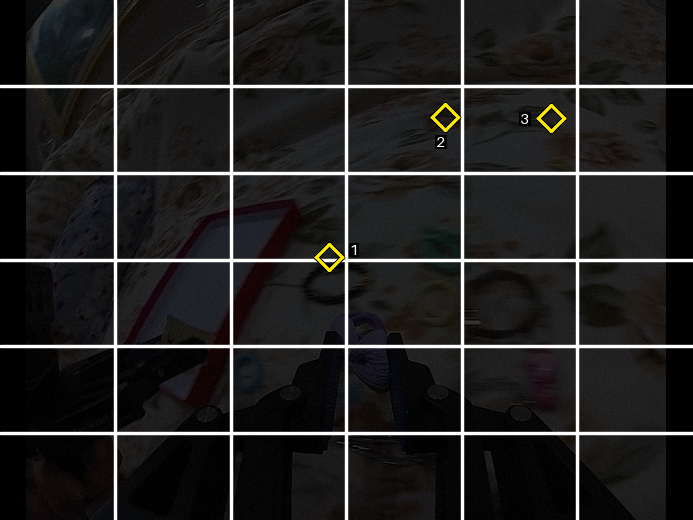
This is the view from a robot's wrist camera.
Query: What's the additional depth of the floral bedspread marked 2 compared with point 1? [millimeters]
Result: Approximately 102 millimetres.
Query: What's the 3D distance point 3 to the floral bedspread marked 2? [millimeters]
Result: Approximately 183 millimetres.
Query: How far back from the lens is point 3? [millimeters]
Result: Approximately 301 millimetres.
